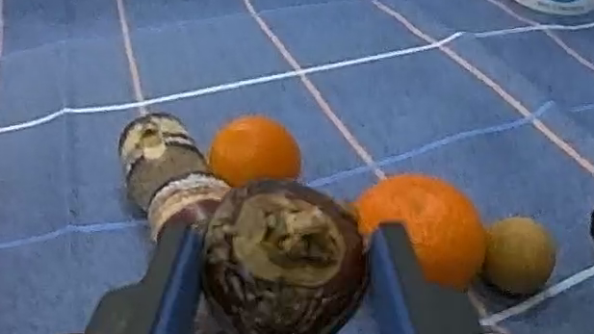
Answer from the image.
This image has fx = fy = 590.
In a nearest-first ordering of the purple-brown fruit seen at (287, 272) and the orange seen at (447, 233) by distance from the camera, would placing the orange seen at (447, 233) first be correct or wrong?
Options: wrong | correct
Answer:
wrong
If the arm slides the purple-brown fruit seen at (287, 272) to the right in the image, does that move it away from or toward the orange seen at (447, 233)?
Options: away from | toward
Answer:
toward
